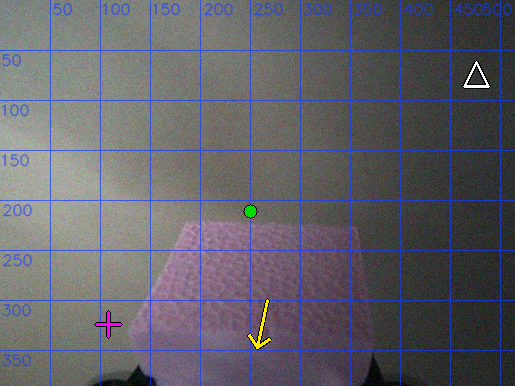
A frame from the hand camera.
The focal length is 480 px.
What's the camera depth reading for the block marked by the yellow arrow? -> 4.7 in.
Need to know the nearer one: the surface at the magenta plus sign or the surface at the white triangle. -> The surface at the white triangle.
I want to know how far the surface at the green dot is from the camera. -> 11.4 in.
